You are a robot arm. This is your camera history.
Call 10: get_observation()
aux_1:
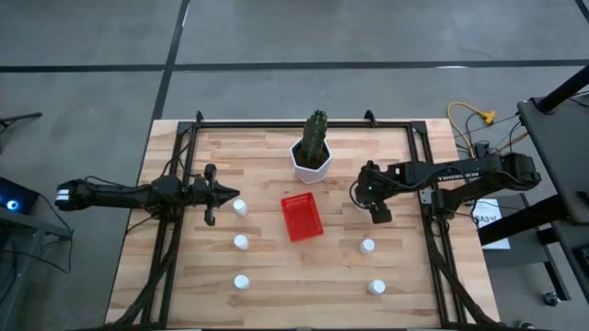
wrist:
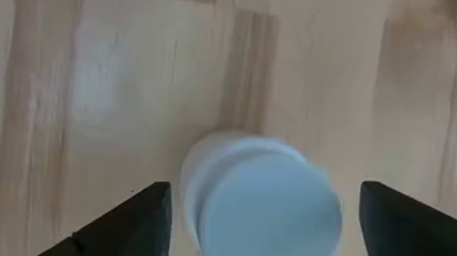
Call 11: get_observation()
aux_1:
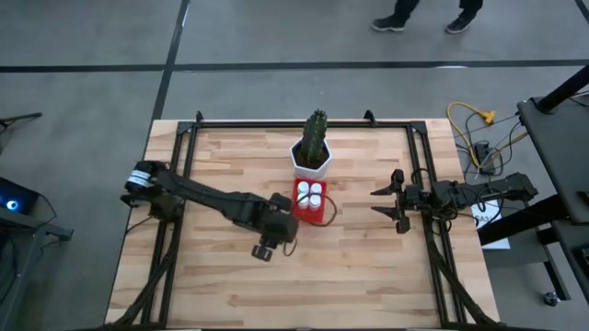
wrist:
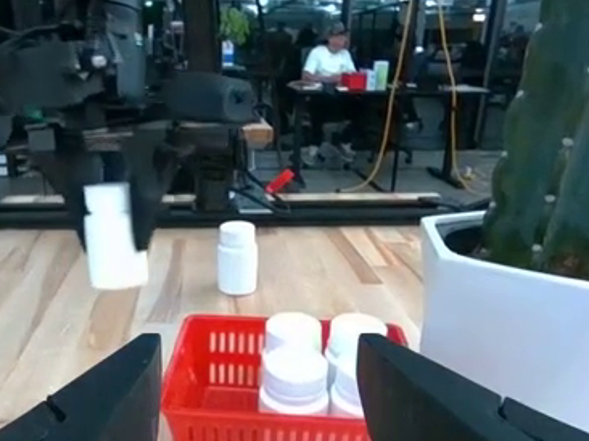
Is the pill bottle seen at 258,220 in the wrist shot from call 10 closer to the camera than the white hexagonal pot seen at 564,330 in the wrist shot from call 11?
Yes
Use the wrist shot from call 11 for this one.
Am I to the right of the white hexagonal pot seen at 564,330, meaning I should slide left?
No
